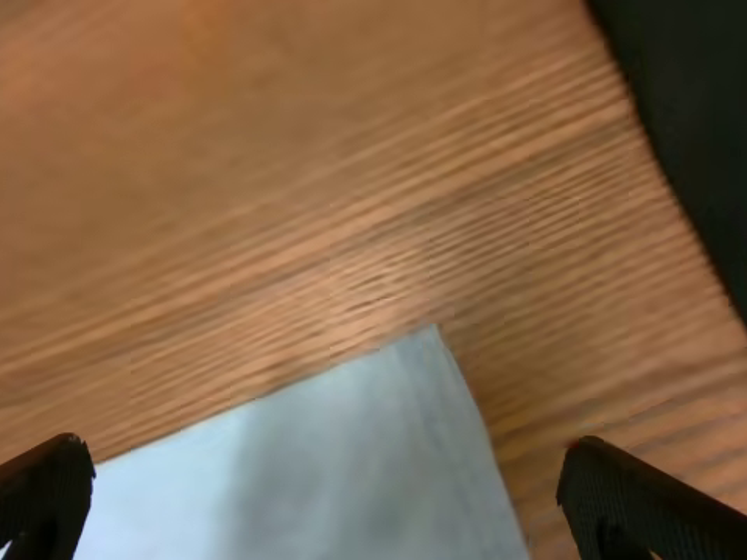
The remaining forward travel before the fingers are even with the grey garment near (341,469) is 6.3 centimetres.
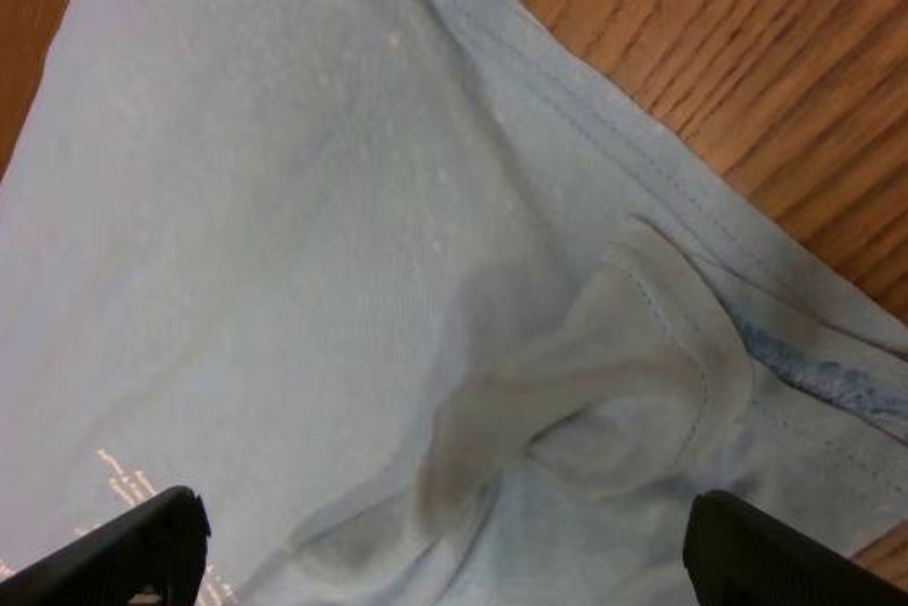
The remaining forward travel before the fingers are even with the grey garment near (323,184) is 12.7 centimetres.
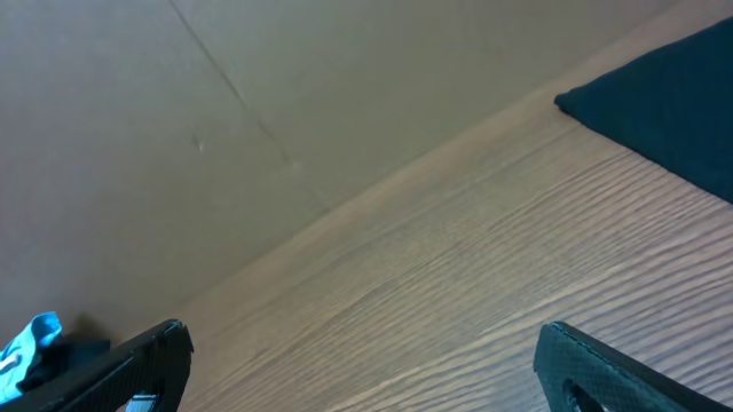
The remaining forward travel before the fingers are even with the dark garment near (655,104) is 31.8 centimetres.
